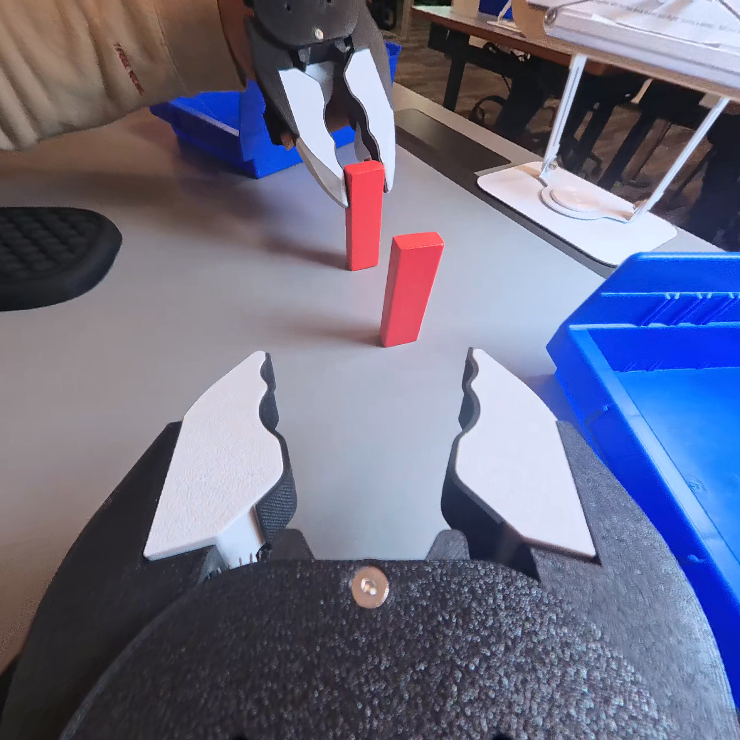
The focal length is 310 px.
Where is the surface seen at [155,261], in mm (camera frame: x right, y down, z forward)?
(-204, -103, 296)

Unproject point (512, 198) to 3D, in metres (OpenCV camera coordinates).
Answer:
(0.189, -0.228, 0.412)

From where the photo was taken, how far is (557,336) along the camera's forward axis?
22.0 centimetres

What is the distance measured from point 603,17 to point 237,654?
1.630 ft

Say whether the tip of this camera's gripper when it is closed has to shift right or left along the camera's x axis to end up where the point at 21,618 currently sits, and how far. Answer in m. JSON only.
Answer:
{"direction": "left", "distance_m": 0.163}

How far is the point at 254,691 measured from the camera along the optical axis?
0.04 m

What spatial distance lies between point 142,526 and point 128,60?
369 millimetres

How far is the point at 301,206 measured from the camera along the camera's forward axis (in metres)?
0.37

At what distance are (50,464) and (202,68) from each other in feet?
1.07

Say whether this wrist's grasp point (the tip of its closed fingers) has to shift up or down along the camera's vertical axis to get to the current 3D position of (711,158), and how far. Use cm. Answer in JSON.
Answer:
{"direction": "up", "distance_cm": 92.5}

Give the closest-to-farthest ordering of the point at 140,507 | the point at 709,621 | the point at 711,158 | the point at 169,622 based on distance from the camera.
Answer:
the point at 169,622 < the point at 140,507 < the point at 709,621 < the point at 711,158

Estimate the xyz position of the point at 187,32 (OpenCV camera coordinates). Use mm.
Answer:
(-143, -265, 244)

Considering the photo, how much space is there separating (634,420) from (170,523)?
216mm

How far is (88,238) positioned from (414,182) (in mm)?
374

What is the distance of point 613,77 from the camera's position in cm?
132.1

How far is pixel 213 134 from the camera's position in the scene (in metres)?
0.38

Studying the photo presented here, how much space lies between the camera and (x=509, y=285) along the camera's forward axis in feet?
1.03

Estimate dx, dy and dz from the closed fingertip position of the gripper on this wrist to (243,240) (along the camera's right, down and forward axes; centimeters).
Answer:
(-13.3, -12.8, 18.1)

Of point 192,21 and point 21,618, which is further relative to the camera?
point 192,21

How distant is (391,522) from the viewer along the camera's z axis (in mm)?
181

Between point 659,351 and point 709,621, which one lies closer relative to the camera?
point 709,621

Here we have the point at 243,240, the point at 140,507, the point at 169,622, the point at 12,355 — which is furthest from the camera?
the point at 243,240

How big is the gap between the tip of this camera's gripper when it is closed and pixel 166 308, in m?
0.21

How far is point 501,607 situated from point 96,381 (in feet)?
0.90

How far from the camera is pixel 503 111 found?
177.9 cm

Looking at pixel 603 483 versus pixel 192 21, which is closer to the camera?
pixel 603 483

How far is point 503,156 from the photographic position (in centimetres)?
50.2
